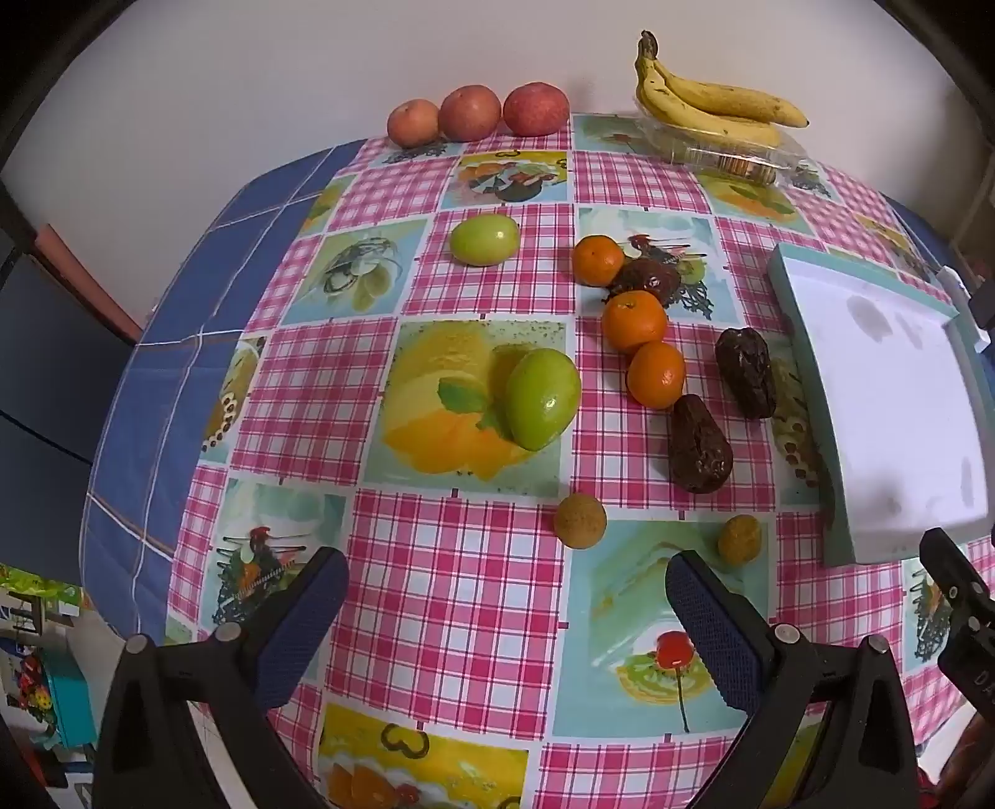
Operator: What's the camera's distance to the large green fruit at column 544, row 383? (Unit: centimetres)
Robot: 18.4 cm
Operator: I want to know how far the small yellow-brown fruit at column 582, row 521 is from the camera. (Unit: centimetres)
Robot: 17.0 cm
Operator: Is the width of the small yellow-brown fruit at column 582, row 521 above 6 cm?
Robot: no
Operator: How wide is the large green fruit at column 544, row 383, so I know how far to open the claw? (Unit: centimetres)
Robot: 3.7 cm
